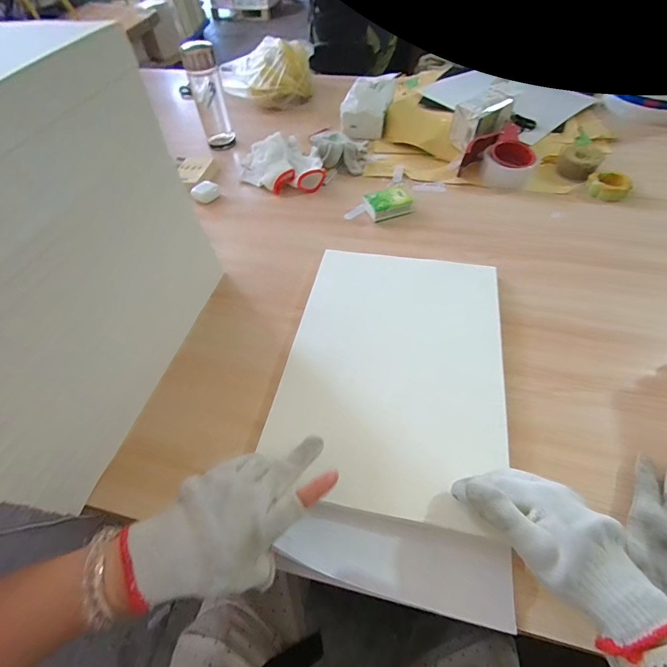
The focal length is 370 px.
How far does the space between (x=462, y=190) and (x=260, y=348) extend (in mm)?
496

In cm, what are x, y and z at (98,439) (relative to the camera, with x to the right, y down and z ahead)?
(-24.2, 10.9, 38.4)

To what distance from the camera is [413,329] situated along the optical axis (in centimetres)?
51.0

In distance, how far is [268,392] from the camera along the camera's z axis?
1.527 feet

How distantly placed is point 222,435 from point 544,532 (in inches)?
12.81

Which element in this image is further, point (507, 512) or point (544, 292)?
point (544, 292)

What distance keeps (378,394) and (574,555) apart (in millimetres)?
249

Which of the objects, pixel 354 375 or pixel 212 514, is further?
pixel 354 375

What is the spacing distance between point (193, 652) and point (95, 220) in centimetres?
51.5

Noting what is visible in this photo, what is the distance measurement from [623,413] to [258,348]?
1.447 ft

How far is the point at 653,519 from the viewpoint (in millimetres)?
340

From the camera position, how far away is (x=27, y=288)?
0.285 meters

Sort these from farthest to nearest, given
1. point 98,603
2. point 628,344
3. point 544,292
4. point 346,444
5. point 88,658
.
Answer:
point 88,658 → point 544,292 → point 628,344 → point 346,444 → point 98,603

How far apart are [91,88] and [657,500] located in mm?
624

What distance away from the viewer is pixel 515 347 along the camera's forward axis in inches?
19.38

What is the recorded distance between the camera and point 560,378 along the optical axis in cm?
45.6

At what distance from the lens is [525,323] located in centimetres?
51.1

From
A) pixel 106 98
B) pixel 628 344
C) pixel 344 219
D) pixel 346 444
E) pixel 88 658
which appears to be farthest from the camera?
pixel 88 658

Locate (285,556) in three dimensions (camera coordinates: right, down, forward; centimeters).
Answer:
(-4.4, 20.4, 34.0)

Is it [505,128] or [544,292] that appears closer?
[544,292]

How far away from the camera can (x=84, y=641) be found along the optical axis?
2.914 ft

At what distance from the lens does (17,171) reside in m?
0.267

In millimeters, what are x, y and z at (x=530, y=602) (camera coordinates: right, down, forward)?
(172, 235, 325)
